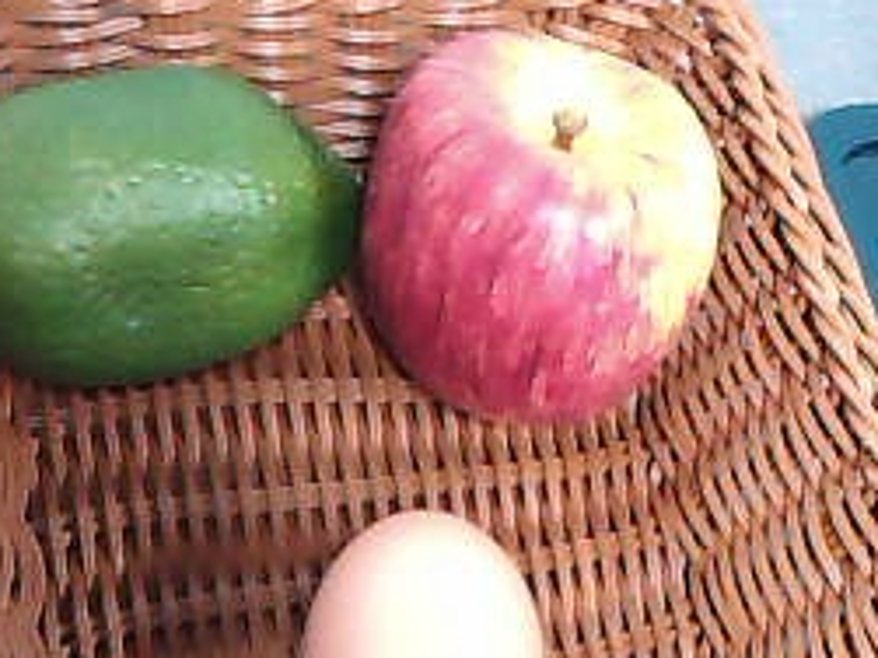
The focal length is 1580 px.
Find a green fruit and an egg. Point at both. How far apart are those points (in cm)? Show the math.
Green fruit: at (127, 222), depth ≈ 28.6 cm
Egg: at (425, 638), depth ≈ 27.9 cm
Difference in the image plane ≈ 9.2 cm
Depth difference = 28.6 − 27.9 = 0.7 cm
Distance = √(difference in the image plane² + depth difference²) = √(9.2² + 0.7²) = 9.2 cm
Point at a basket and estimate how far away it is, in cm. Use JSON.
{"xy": [50, 586], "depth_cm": 30.5}
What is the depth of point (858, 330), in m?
0.325
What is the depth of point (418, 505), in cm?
33.9
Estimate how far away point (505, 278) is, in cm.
29.6
